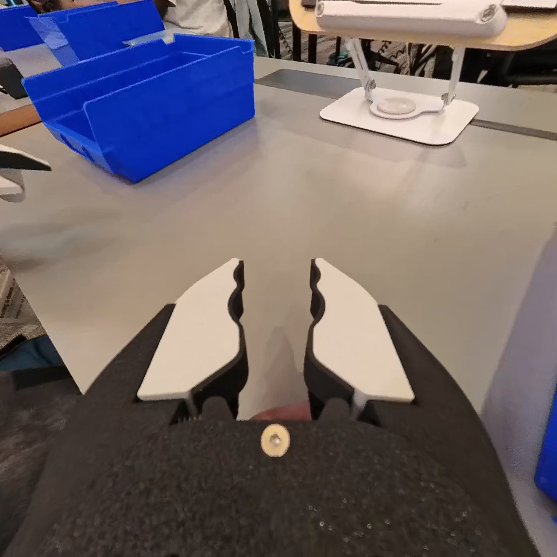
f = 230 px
| distance from camera to pixel x=72, y=215 (cm) | 31.0 |
| distance from camera to pixel x=382, y=3 (cm) | 27.2 |
| distance from camera to pixel x=7, y=37 (cm) | 95.8 |
| distance from camera to pixel x=515, y=96 (cm) | 40.6 |
| distance from camera to pixel x=460, y=128 (cm) | 35.2 |
| distance from camera to pixel x=461, y=179 (cm) | 28.9 |
| pixel x=534, y=520 z distance from camera (cm) | 12.2 |
| real distance pixel x=460, y=128 to pixel x=382, y=3 (cm) | 19.6 |
